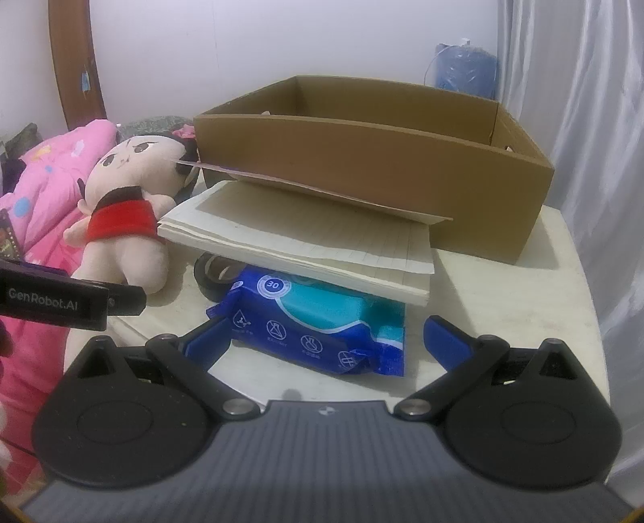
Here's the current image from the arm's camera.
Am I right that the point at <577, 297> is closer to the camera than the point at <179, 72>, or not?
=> yes
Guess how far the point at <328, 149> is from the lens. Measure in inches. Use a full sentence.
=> Seen from the camera, the point at <328, 149> lies at a depth of 10.8 inches.
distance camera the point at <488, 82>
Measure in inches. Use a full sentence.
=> The point at <488, 82> has a depth from the camera of 34.0 inches.
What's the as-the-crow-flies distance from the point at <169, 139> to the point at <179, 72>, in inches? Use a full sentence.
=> Measured point to point, the point at <169, 139> and the point at <179, 72> are 60.3 inches apart.
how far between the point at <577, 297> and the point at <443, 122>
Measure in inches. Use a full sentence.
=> The segment joining the point at <577, 297> and the point at <443, 122> has a length of 14.1 inches.
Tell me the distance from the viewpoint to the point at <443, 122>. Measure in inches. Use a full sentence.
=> In this image, the depth of the point at <443, 122> is roughly 18.1 inches.
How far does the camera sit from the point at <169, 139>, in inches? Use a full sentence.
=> Looking through the camera, the point at <169, 139> is about 12.2 inches away.
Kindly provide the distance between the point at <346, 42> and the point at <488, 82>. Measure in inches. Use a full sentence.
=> The segment joining the point at <346, 42> and the point at <488, 82> has a length of 24.5 inches.
